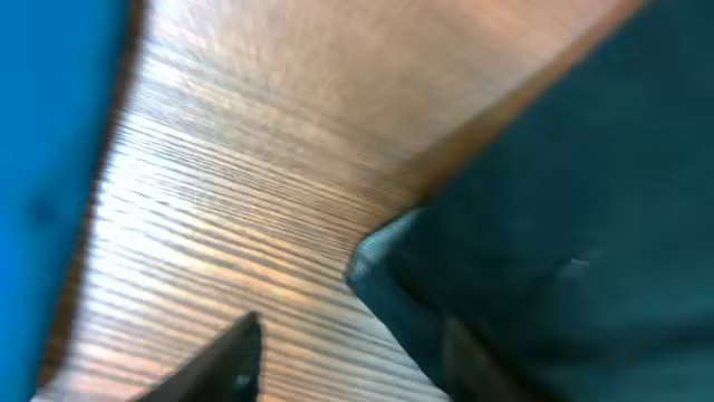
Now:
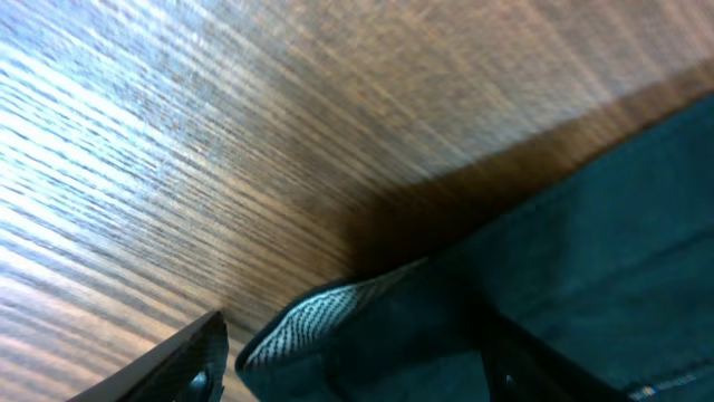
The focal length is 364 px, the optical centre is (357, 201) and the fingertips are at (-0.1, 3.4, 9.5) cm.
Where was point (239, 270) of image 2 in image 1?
[326, 233]
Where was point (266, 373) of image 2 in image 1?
[363, 284]
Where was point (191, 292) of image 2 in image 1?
[298, 251]
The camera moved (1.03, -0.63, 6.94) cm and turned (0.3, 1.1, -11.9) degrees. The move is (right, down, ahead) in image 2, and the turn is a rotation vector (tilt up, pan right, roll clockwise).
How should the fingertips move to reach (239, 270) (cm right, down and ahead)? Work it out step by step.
Match in image 1: (326, 233)
Lens distortion: small
With the camera's turn undone = (326, 233) rotated by (-0.3, -1.1, 11.9) degrees = (313, 227)
Disparity in x = 313 - 239 = 74 px
Pixels from centre = 313 - 357 = -44 px
Depth = (focal length * move right - pixels from centre * move ahead) / disparity = (364 * 1.03 - (-44) * 6.94) / 74 = (374.92 - (-305.36)) / 74 = 680.28 / 74 = 9.2 cm
Right of the camera = (x - centre x) * depth / focal length = (239 - 357) * 9.2 / 364 = -3.0 cm
Down from the camera = (y - centre y) * depth / focal length = (270 - 201) * 9.2 / 364 = 1.7 cm
Offset = (right, down, depth) - fingertips = (-3.0, 1.7, 9.2) - (-0.1, 3.4, 9.5) = (-2.9, -1.7, -0.3) cm
Between the fingers? maybe
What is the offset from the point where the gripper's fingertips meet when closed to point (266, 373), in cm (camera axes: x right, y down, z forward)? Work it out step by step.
Match in image 1: (363, 284)
Lens distortion: small
With the camera's turn undone = (363, 284) rotated by (-0.3, -1.1, 11.9) degrees = (339, 285)
Disparity in y = 285 - 373 = -88 px
Pixels from centre = 285 - 201 = 84 px
Depth = (focal length * move down - pixels from centre * move ahead) / disparity = (364 * (-0.63) - 84 * 6.94) / (-88) = (-229.32 - 582.96) / (-88) = -812.28 / (-88) = 9.2 cm
Right of the camera = (x - centre x) * depth / focal length = (266 - 357) * 9.2 / 364 = -2.3 cm
Down from the camera = (y - centre y) * depth / focal length = (373 - 201) * 9.2 / 364 = 4.3 cm
Offset = (right, down, depth) - fingertips = (-2.3, 4.3, 9.2) - (-0.1, 3.4, 9.5) = (-2.2, 0.9, -0.3) cm
Between the fingers? maybe
